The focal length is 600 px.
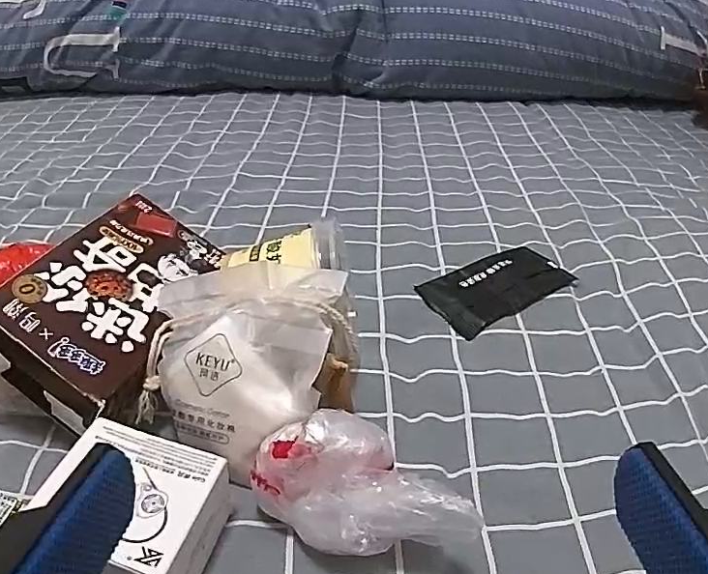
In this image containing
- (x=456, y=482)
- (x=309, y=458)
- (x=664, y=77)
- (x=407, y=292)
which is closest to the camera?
(x=309, y=458)

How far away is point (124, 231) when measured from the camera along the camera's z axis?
358 millimetres

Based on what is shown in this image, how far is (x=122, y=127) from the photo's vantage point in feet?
2.48

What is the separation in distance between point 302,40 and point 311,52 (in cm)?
2.4

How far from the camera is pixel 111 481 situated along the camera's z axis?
9.8 centimetres

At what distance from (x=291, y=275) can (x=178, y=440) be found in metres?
0.11

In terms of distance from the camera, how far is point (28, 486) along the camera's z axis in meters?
0.27

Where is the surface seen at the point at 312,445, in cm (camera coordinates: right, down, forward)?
(-1.8, 6.7, 24.5)

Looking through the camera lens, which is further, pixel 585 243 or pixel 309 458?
pixel 585 243

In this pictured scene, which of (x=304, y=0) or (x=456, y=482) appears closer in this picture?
(x=456, y=482)

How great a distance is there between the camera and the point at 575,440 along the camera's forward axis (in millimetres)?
316

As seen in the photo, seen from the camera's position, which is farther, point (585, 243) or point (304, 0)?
point (304, 0)

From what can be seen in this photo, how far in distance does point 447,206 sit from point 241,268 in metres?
0.29

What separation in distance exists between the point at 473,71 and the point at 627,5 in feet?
0.96

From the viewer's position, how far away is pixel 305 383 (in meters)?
0.29

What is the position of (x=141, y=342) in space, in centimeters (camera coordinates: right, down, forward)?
(-11.4, 3.0, 30.5)

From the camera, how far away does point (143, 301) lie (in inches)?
12.78

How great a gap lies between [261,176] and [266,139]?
0.409 feet

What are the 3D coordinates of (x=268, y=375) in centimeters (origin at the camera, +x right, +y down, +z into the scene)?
(-4.2, 4.3, 28.8)

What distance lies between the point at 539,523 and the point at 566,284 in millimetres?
217

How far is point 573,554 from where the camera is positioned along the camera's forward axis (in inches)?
10.00

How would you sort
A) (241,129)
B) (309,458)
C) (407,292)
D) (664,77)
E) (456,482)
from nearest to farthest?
(309,458), (456,482), (407,292), (241,129), (664,77)

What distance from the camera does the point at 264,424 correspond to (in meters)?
0.28
